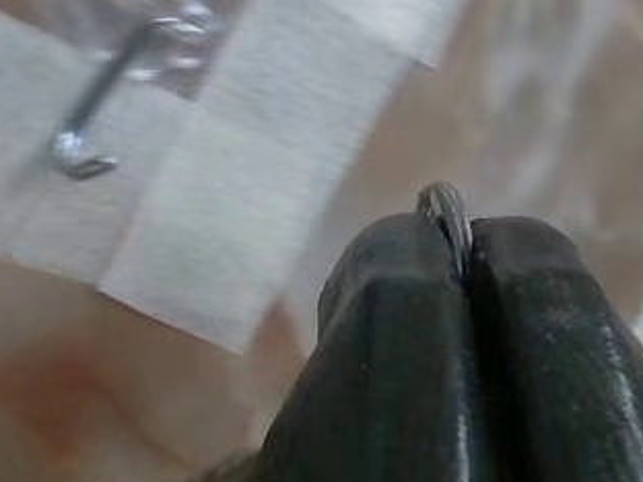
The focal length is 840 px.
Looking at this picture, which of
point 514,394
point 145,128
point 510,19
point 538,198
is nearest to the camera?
point 514,394

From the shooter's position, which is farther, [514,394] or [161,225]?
[161,225]

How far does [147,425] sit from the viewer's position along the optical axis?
0.489ft

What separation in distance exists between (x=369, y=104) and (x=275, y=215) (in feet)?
0.078

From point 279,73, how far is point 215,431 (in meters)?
0.071

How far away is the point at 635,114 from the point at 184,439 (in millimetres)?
113

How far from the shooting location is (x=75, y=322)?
5.11 inches

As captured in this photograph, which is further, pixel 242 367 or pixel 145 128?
pixel 242 367

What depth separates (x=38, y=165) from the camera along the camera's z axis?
0.373 feet

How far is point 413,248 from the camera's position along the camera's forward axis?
8.9 cm

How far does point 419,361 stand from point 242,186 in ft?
0.239

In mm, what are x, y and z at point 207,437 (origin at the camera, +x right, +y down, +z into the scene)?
(-21, 36, 158)

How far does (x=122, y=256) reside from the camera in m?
0.127

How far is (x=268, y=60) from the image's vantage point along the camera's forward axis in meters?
0.122

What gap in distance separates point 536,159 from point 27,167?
0.097 meters

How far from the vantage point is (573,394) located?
0.203 feet

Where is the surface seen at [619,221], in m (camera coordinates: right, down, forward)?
(0.069, -0.005, 0.190)

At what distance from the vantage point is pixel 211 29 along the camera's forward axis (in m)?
0.115

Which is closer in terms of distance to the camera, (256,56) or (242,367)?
(256,56)

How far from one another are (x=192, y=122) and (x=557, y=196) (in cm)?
8.7

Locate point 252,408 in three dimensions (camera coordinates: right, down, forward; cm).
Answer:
(-1.3, 3.2, 16.1)

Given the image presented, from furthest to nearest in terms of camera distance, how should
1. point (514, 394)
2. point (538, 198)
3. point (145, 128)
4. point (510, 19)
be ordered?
point (538, 198), point (510, 19), point (145, 128), point (514, 394)

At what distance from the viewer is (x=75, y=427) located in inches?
5.56
